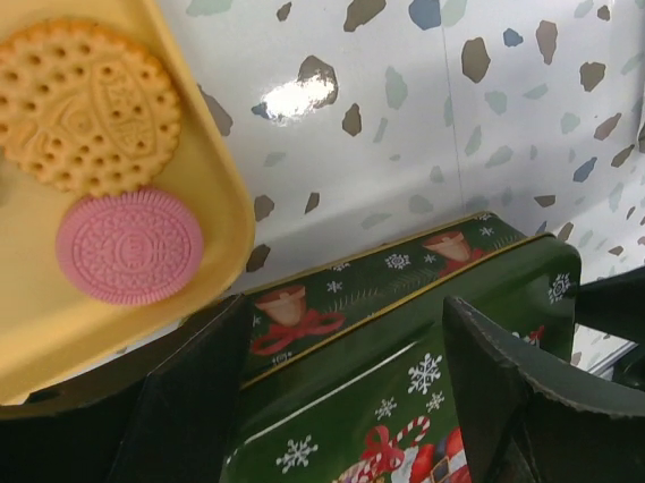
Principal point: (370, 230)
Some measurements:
Relative to the point where the closed fingertips meet, find the position of the pink round cookie along the camera axes x right, y down, z forward. Give the answer in inches. (-2.8, -0.7, -0.1)
